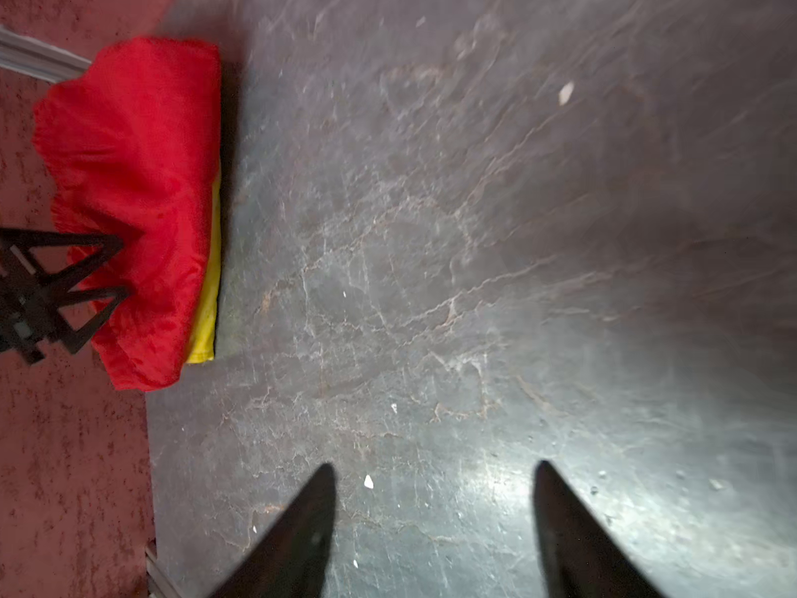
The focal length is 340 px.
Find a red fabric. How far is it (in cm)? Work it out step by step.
Location: (126, 124)
Opposite edges: (119, 388), (129, 40)
Apparent size = √((129 - 119)² + (388 - 40)²) = 348 px
Actual size ≈ 30.6 cm
Depth = focal length · actual size / apparent size = 340 · 30.6 / 348 = 29.9 cm
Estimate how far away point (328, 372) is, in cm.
25.2
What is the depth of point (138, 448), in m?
0.572
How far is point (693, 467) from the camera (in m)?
0.126
